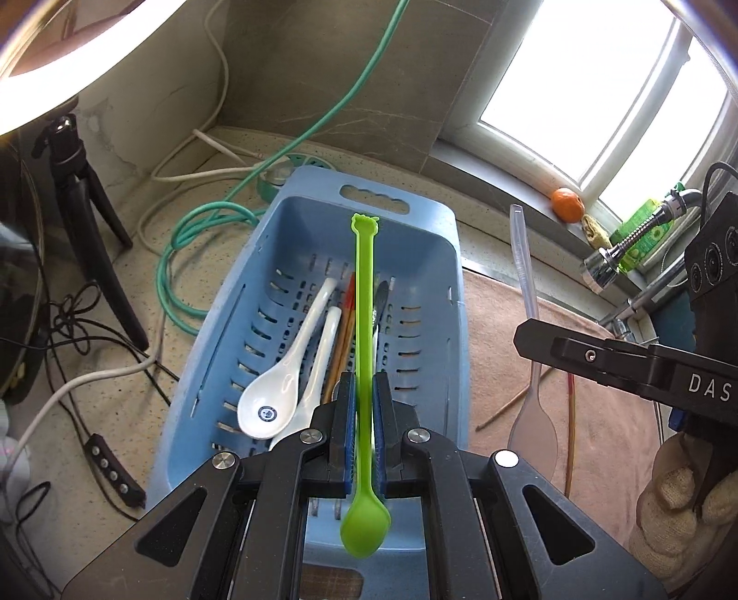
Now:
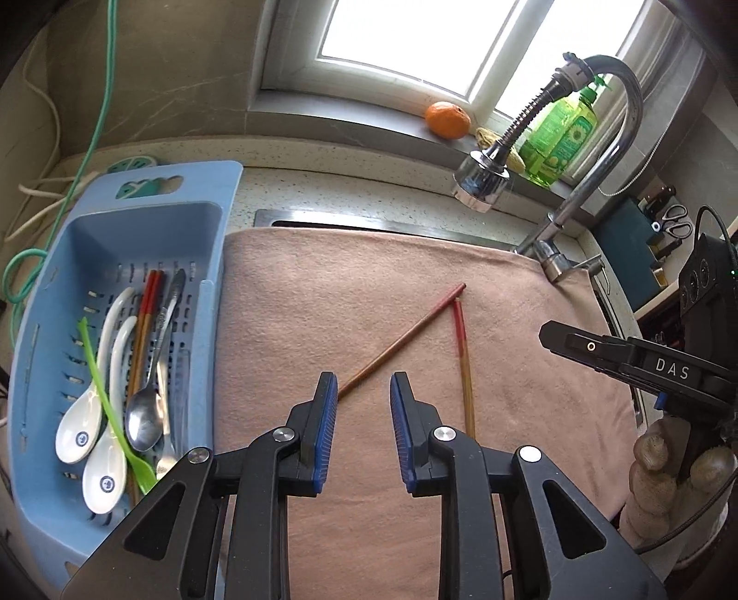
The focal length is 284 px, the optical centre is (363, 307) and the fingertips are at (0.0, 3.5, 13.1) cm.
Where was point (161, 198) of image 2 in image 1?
[392, 215]
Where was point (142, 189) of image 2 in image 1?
[366, 198]
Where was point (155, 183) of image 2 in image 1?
[379, 198]
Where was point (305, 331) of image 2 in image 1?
[490, 355]
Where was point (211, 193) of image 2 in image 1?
[439, 229]
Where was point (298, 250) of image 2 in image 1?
[480, 292]
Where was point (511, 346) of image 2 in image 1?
[595, 394]
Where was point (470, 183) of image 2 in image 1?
[595, 271]
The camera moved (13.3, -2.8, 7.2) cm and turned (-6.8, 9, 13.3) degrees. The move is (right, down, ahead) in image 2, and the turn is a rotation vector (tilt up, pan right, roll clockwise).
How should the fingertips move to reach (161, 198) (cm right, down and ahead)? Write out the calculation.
In image 1: (392, 215)
Lens distortion: too large to triangulate
Depth ≈ 17.7 cm
Right of the camera ≈ -16.6 cm
Down from the camera ≈ -9.0 cm
From the fingertips = (right, down, depth) - fingertips = (-16.6, -9.0, 17.7) - (0.0, 3.5, 13.1) = (-16.6, -12.5, 4.6) cm
Would closing now pinch that exact spot? no
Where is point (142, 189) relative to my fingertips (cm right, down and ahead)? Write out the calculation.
In image 1: (366, 198)
Lens distortion: too large to triangulate
Depth ≈ 17.8 cm
Right of the camera ≈ -19.7 cm
Down from the camera ≈ -10.5 cm
From the fingertips = (right, down, depth) - fingertips = (-19.7, -10.5, 17.8) - (0.0, 3.5, 13.1) = (-19.7, -14.0, 4.7) cm
Would closing now pinch that exact spot? no
